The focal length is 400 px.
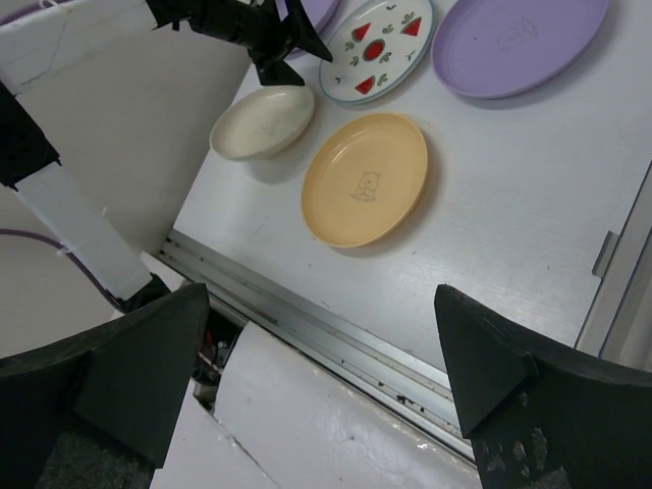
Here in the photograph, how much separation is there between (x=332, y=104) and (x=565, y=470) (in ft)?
2.106

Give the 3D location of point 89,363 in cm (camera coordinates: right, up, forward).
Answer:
(-4.9, -2.4, 7.9)

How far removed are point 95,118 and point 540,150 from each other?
75.0 cm

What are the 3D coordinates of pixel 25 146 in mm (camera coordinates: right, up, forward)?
(-320, 99, 409)

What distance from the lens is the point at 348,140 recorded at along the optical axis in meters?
0.591

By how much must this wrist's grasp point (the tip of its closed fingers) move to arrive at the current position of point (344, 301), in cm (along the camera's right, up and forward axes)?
(1.8, -5.7, 36.6)

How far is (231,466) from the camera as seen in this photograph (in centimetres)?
53.6

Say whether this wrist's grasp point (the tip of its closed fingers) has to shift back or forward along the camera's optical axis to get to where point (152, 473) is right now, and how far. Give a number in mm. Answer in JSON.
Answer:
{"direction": "back", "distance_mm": 41}

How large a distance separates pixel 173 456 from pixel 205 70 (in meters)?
0.744

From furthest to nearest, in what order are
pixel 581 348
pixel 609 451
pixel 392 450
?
pixel 392 450 → pixel 581 348 → pixel 609 451

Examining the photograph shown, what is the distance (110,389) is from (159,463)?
0.129 ft

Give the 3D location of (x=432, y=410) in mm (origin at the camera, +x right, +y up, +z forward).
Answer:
(100, -172, 407)

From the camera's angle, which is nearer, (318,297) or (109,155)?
(318,297)

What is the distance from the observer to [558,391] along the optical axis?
67mm

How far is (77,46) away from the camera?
428 millimetres

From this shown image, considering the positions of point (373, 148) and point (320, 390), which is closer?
point (320, 390)

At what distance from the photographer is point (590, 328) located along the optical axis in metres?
0.347

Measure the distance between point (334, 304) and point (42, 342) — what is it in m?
0.628

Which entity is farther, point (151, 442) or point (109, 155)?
point (109, 155)

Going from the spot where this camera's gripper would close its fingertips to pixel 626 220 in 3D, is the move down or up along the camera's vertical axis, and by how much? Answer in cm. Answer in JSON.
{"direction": "up", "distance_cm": 3.7}

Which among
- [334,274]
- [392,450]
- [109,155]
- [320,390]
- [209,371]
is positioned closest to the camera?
[392,450]

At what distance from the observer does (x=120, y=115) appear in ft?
2.520

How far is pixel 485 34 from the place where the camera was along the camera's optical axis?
0.513 m

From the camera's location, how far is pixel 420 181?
0.493 meters

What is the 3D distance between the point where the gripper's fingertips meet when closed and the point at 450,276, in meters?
0.321

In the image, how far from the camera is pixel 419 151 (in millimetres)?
508

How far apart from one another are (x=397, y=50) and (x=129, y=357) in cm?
61.6
